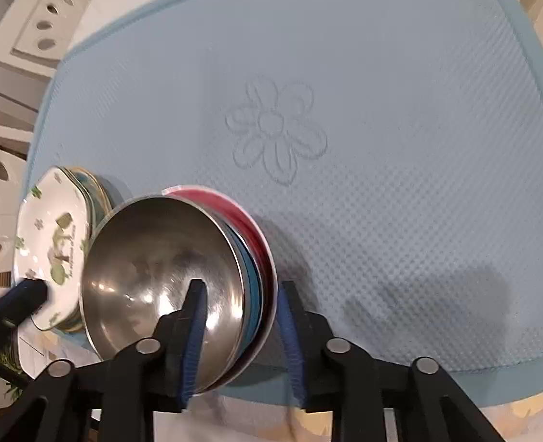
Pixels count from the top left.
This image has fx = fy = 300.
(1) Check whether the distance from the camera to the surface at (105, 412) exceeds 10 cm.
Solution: No
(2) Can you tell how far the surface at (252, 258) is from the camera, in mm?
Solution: 155 mm
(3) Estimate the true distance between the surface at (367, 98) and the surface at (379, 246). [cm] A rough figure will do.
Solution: 12 cm
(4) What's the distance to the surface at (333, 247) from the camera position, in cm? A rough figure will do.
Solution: 22 cm
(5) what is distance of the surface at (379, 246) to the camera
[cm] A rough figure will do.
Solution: 21 cm
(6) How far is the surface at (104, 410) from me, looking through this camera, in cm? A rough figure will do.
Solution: 5 cm
